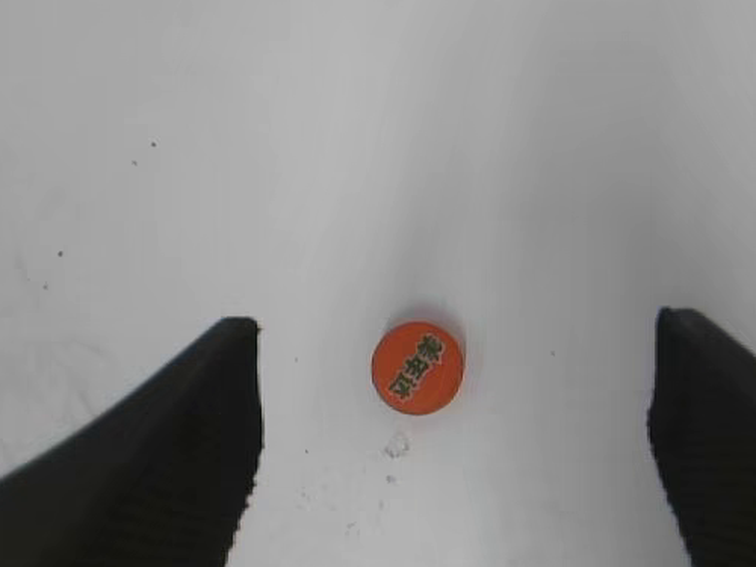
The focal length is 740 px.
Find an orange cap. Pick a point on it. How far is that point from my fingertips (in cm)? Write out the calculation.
Where the fingertips would meet: pixel (458, 373), depth ≈ 12.1 cm
Orange cap: pixel (418, 362), depth ≈ 22.6 cm
Ahead = object depth − fingertip depth = 22.6 − 12.1 = 10.5 cm
Right of the fingertips ≈ -1.3 cm
Down from the fingertips ≈ 1.9 cm
Distance = √(ahead² + right² + down²) = √(10.5² + (-1.3)² + 1.9²) = 10.7 cm
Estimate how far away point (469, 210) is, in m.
0.246
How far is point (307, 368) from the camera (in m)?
0.239
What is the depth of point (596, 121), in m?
0.250
